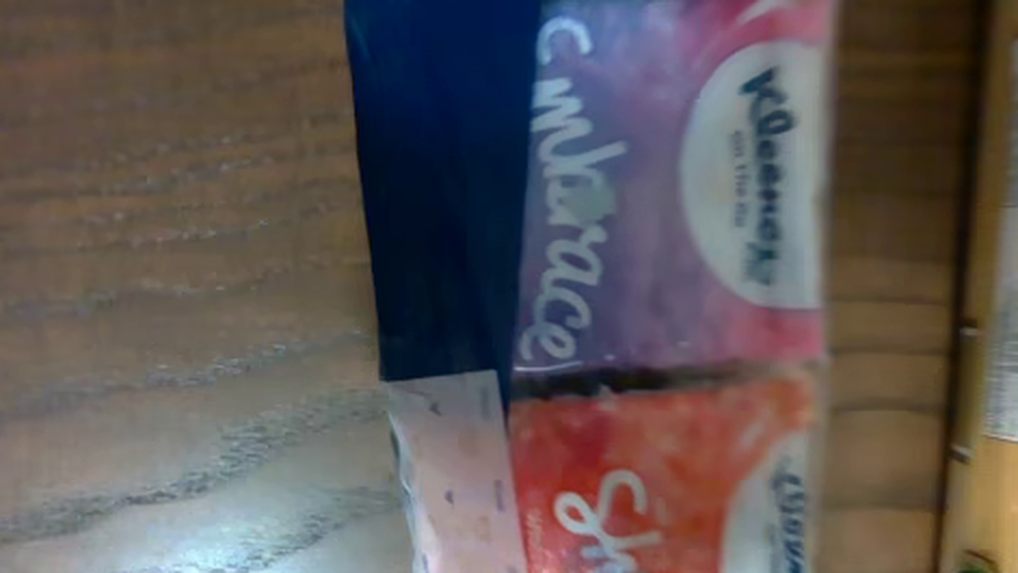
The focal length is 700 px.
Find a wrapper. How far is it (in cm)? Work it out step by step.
Location: (597, 236)
Endpoints: (385, 384), (824, 384)
Apparent size = 824 − 385 = 439 px
True size ≈ 6.5 cm
Distance = focal length × true size / apparent size = 700 × 6.5 / 439 = 10.4 cm
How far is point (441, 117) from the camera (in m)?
0.096
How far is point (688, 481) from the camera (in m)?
0.100
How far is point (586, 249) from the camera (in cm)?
9.6
